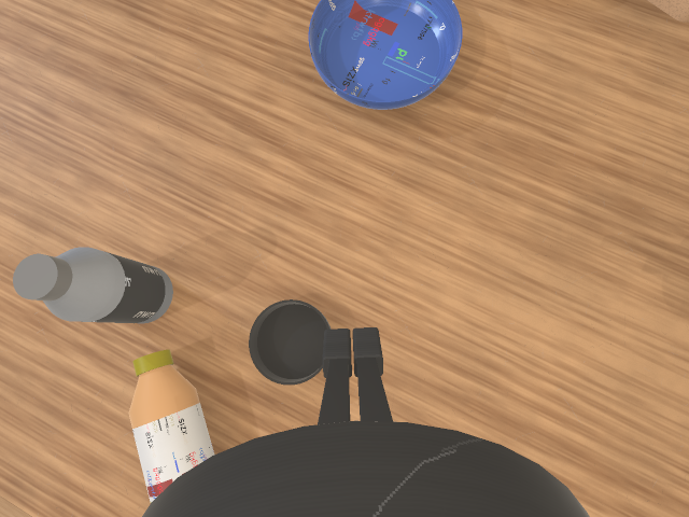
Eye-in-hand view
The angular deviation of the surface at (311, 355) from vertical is 90 deg.
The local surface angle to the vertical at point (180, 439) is 52 deg.
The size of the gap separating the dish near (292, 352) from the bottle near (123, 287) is 0.090m.
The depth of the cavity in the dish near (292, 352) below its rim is 0.017m.
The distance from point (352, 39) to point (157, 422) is 0.408m.
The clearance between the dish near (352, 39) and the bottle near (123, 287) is 0.241m.
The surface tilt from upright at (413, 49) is 90 deg.
